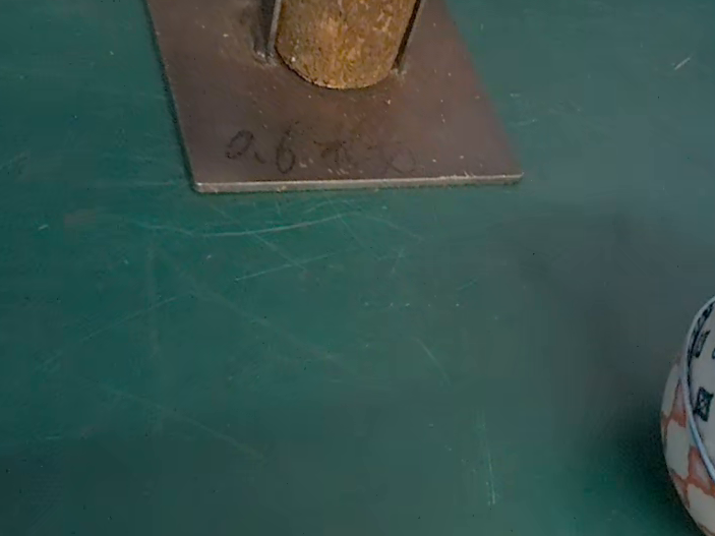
measured depth of the point at (x=493, y=143): 318 mm.
camera-to-point at (x=42, y=421) distance: 227 mm.
depth to the point at (x=374, y=348): 256 mm.
lens-to-point at (x=56, y=135) distance: 279 mm.
sensor-to-point at (x=369, y=324) distance: 261 mm.
the point at (x=56, y=135) distance from the point at (x=698, y=93): 328 mm.
d(the point at (x=369, y=324), the point at (x=147, y=352)): 69 mm.
the point at (x=147, y=352) depth estimate: 242 mm.
